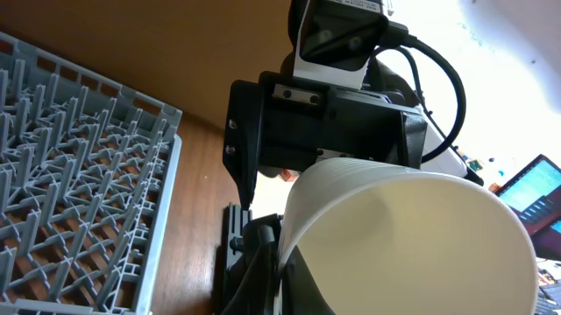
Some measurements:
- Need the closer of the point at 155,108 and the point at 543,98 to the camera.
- The point at 155,108 is in front.
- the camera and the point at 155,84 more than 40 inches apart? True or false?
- False.
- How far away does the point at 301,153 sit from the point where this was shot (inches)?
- The depth is 8.8 inches.
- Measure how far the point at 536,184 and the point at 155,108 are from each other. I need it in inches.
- Around 58.5 inches.
